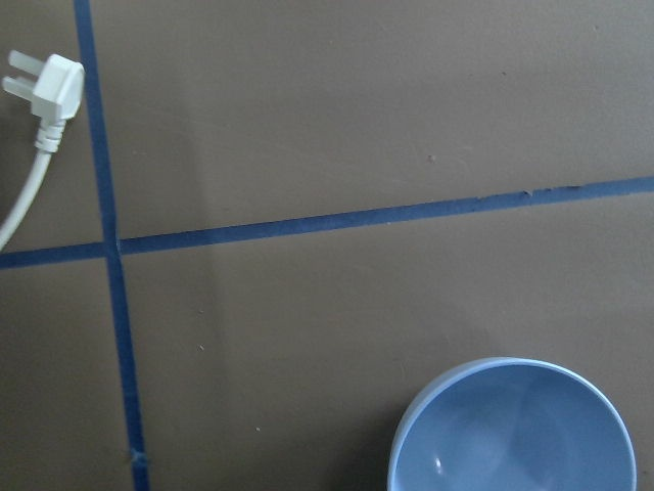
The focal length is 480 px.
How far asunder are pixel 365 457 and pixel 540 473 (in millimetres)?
113

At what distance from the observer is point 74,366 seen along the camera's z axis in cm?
29.8

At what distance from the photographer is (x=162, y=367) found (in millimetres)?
301

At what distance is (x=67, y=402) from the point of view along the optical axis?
29.8 centimetres

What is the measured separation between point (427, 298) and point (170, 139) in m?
0.192

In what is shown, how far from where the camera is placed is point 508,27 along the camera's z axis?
0.306 metres

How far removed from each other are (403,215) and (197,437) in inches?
7.59

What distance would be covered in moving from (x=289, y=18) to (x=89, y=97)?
0.134m

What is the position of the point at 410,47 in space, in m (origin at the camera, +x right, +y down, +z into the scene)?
(0.053, -0.128, 0.303)

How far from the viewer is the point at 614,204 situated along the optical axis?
311 mm

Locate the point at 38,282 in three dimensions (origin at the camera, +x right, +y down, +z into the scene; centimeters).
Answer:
(-18.1, 2.2, 29.6)

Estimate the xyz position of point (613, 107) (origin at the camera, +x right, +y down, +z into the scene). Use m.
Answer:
(0.187, -0.092, 0.309)

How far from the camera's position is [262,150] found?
0.301 m

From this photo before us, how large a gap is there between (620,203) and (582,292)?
0.063 m

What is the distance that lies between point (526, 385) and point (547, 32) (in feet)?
0.743

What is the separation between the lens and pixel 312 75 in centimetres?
30.1

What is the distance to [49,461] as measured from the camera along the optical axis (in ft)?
0.979

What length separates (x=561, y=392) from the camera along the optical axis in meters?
0.293
